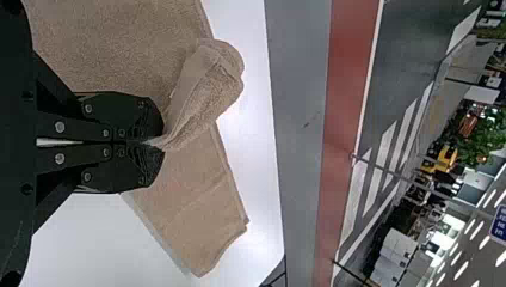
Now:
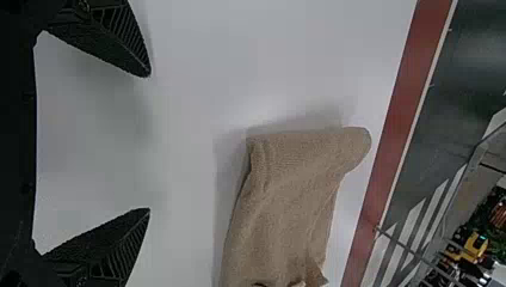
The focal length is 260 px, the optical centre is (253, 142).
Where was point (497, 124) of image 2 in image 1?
[459, 38]
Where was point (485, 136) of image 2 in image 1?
[448, 51]
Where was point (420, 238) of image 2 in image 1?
[397, 159]
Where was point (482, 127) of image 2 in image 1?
[445, 41]
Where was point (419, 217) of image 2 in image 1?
[393, 139]
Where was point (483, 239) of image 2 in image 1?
[453, 149]
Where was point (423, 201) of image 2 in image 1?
[394, 124]
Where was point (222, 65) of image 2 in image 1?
out of view
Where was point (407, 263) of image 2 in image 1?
[387, 183]
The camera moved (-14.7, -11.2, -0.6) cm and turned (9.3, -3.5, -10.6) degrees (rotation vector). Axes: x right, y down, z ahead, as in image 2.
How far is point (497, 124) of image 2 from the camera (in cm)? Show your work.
Same point in image 1: (459, 38)
Lens distortion: small
Without the rotation = (459, 38) rotated by (-9.3, 3.5, 10.6) degrees = (489, 121)
Parallax in x = 489 - 497 = -8 px, too small to triangulate
Estimated depth ≈ 547.4 cm
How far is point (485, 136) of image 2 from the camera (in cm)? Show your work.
Same point in image 1: (448, 51)
Lens distortion: small
Without the rotation = (448, 51) rotated by (-9.3, 3.5, 10.6) degrees = (477, 132)
Parallax in x = 477 - 485 = -8 px, too small to triangulate
Estimated depth ≈ 517.6 cm
